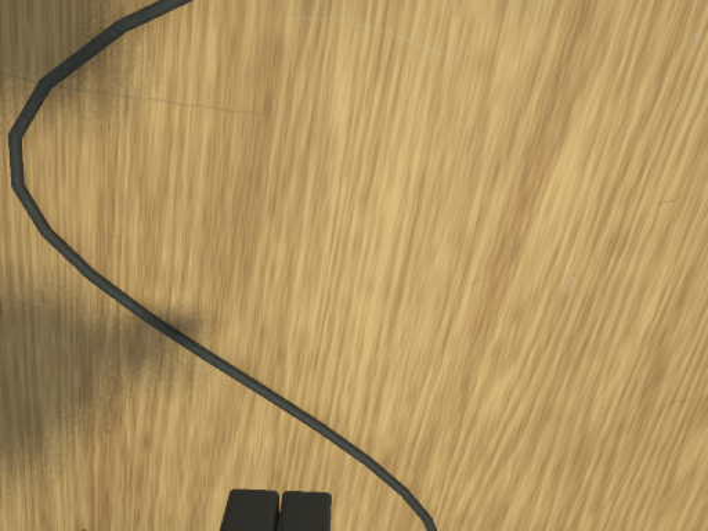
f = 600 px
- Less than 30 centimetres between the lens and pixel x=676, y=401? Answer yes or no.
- yes
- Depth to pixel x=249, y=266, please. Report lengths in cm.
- 22.9 centimetres
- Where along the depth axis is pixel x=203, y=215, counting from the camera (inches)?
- 8.7 inches
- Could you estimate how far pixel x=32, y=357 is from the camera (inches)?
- 9.7 inches
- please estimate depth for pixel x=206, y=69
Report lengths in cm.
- 20.2 centimetres
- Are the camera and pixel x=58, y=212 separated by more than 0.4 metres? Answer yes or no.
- no
